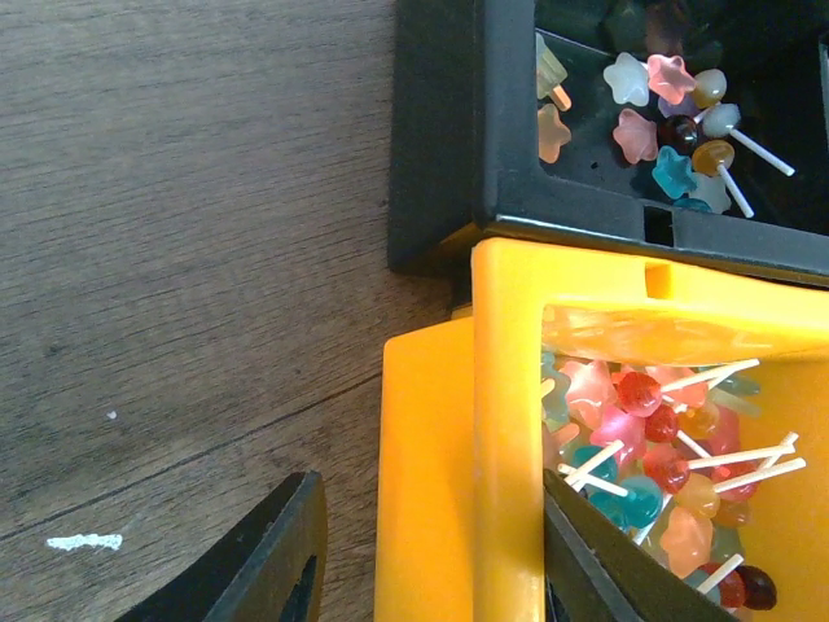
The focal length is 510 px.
<question>Which direction and how far sideways to align the fingertips with the adjoining yellow bin at pixel <461, 495>? In centimetres, please.</question>
<answer>0.7 centimetres right.</answer>
<question>Along the approach vector, what's the offset from the TCP to the back black bin at pixel <470, 180>?
A) 3.5 centimetres
B) 0.9 centimetres
C) 1.8 centimetres</question>
<answer>A) 3.5 centimetres</answer>
<question>teleop check: sideways distance from claw to the back black bin at pixel <470, 180>? In centimetres, please.</question>
<answer>1.0 centimetres right.</answer>
